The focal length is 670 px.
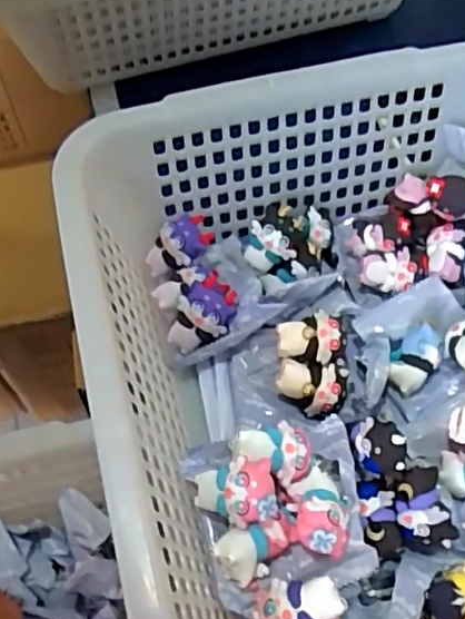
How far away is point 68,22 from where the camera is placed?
41.8 centimetres

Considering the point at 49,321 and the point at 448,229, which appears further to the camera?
the point at 49,321

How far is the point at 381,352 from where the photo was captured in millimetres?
361

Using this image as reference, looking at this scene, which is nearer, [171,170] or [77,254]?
[77,254]

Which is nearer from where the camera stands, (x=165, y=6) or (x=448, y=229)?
(x=448, y=229)

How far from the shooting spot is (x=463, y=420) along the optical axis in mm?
328

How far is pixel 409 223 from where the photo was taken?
0.383 meters

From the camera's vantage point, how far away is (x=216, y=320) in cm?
34.8

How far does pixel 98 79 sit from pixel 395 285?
0.847 feet

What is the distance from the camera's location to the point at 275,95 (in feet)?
1.152

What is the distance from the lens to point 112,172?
13.73 inches

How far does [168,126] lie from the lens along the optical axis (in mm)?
347

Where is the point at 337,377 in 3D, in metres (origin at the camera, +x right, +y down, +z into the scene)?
(0.055, 0.036, 0.345)

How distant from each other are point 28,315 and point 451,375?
59.1 centimetres

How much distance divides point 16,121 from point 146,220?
1.912 ft

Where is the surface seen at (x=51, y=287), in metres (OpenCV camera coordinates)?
(-0.228, -0.026, 0.843)

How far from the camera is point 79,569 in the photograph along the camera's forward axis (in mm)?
348

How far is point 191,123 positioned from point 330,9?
0.208m

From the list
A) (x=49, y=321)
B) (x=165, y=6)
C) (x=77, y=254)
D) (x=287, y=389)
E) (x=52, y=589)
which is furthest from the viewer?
(x=49, y=321)

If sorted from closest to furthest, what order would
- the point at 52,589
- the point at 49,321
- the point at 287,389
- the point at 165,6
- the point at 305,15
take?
1. the point at 287,389
2. the point at 52,589
3. the point at 165,6
4. the point at 305,15
5. the point at 49,321

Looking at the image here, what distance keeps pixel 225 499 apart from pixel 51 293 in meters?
0.606

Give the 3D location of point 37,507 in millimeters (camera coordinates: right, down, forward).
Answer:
(-118, 120, 397)

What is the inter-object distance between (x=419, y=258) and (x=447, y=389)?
0.250 ft
